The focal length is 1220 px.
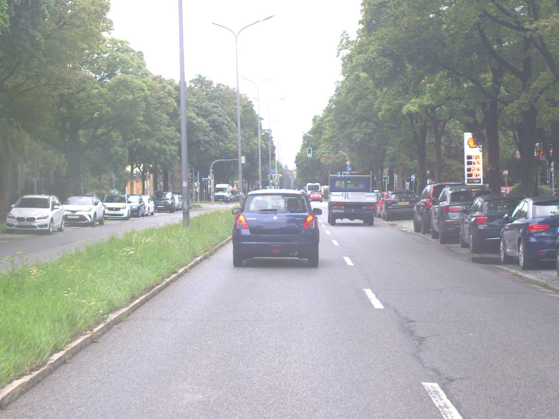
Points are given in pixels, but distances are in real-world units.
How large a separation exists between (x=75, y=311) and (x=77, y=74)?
47.1 m

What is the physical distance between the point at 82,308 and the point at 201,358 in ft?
4.40

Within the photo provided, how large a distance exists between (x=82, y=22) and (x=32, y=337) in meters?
41.6

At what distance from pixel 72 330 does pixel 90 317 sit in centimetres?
96

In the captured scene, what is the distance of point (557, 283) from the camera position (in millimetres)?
19903

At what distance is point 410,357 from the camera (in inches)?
440

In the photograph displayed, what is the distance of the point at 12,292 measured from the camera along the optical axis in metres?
13.6

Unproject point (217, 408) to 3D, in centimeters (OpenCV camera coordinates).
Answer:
(-44, 139, 856)

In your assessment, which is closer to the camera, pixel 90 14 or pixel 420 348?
pixel 420 348

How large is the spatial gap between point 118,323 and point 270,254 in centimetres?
960

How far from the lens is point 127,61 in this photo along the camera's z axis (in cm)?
7265

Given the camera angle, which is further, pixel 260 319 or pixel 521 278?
pixel 521 278

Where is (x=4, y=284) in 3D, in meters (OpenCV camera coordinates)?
(-3.29, 0.89, 14.62)

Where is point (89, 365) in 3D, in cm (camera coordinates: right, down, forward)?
(-166, 135, 1067)

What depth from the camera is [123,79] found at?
233ft

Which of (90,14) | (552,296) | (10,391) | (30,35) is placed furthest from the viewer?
(90,14)

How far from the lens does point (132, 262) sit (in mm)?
18308

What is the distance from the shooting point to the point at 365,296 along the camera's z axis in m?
17.3

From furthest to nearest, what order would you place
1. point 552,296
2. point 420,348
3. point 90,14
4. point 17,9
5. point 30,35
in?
point 90,14, point 30,35, point 17,9, point 552,296, point 420,348

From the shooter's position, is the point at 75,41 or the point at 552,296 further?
the point at 75,41

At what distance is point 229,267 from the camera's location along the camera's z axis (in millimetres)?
23607

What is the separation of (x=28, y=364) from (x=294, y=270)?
44.7 feet

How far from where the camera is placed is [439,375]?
10.1 meters
